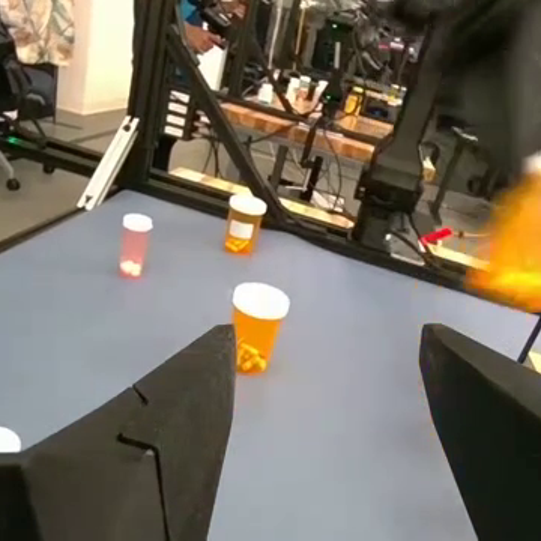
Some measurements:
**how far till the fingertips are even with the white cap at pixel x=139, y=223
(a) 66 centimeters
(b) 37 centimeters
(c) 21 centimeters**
(b)

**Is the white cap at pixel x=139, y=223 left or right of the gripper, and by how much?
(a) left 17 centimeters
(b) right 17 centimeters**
(a)

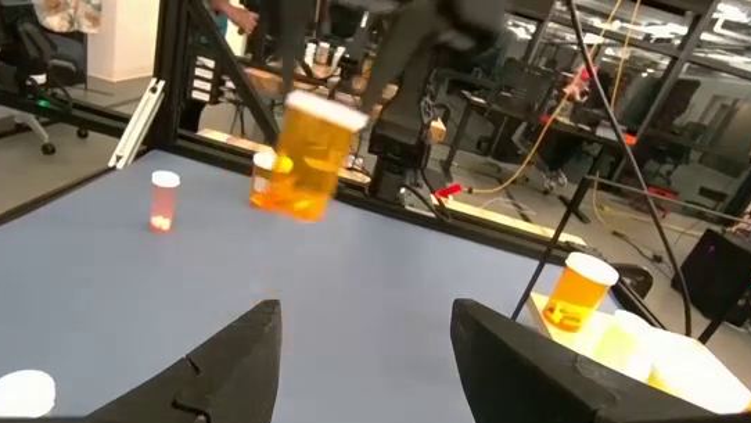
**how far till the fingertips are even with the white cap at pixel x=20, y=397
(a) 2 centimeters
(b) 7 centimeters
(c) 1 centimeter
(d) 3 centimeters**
(b)

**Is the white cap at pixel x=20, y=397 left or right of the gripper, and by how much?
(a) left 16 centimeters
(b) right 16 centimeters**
(a)

